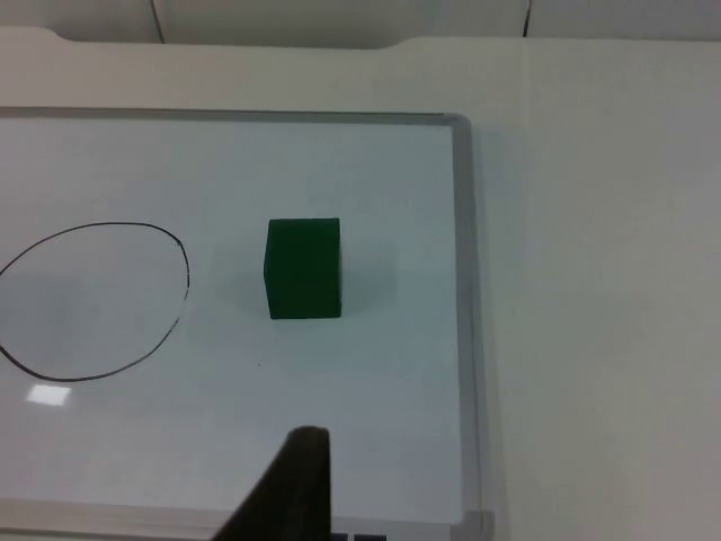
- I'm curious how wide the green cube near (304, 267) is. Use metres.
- approx. 0.049 m
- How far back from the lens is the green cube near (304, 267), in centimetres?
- approx. 43.4 cm
